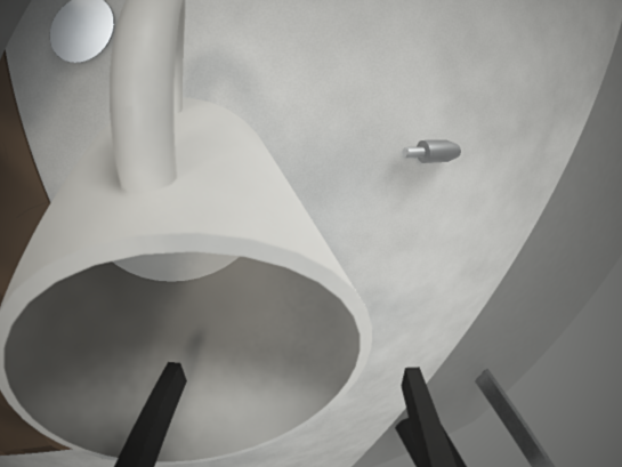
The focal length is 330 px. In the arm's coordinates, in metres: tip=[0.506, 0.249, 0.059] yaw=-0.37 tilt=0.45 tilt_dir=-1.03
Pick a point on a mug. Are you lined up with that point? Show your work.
Mug: pixel (175, 305)
Going straight down, the gripper lands at: (245, 245)
Gap right in the image ≈ -0.038 m
Gap up in the image ≈ -0.007 m
Image right, in the arm's axes = (cos(yaw), sin(yaw)) = (cos(-0.37), sin(-0.37)) = (0.932, -0.362)
Image up, in the arm's axes = (-sin(yaw), cos(yaw)) = (0.362, 0.932)
Move = gap right · image right + gap up · image up = -0.038 · (0.932, -0.362) + (-0.007) · (0.362, 0.932) = (-0.038, 0.007) m
New position = tip + move = (0.506, 0.249) + (-0.038, 0.007) = (0.468, 0.256) m
Length of the move = √((-0.038)² + 0.007²) = 0.039 m
Lined up (within 0.02 m)? 0.039 ≥ 0.02, so no
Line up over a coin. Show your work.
Coin: pixel (81, 30)
Going straight down, the gripper lands at: (245, 245)
Gap right in the image ≈ -0.047 m
Gap up in the image ≈ 0.108 m
Image right, in the arm's axes = (cos(yaw), sin(yaw)) = (cos(-0.37), sin(-0.37)) = (0.932, -0.362)
Image up, in the arm's axes = (-sin(yaw), cos(yaw)) = (0.362, 0.932)
Move = gap right · image right + gap up · image up = -0.047 · (0.932, -0.362) + 0.108 · (0.362, 0.932) = (-0.005, 0.118) m
New position = tip + move = (0.506, 0.249) + (-0.005, 0.118) = (0.501, 0.367) m
Length of the move = √((-0.005)² + 0.118²) = 0.118 m
Lined up to begin with (within 0.02 m)? 0.118 ≥ 0.02, so no
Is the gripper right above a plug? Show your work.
Plug: pixel (433, 151)
Going straight down, the gripper lands at: (245, 245)
Gap right in the image ≈ 0.091 m
Gap up in the image ≈ 0.041 m
Image right, in the arm's axes = (cos(yaw), sin(yaw)) = (cos(-0.37), sin(-0.37)) = (0.932, -0.362)
Image up, in the arm's axes = (-sin(yaw), cos(yaw)) = (0.362, 0.932)
Move = gap right · image right + gap up · image up = 0.091 · (0.932, -0.362) + 0.041 · (0.362, 0.932) = (0.100, 0.005) m
New position = tip + move = (0.506, 0.249) + (0.100, 0.005) = (0.606, 0.254) m
Length of the move = √(0.100² + 0.005²) = 0.100 m
Lined up (within 0.02 m)? 0.100 ≥ 0.02, so no
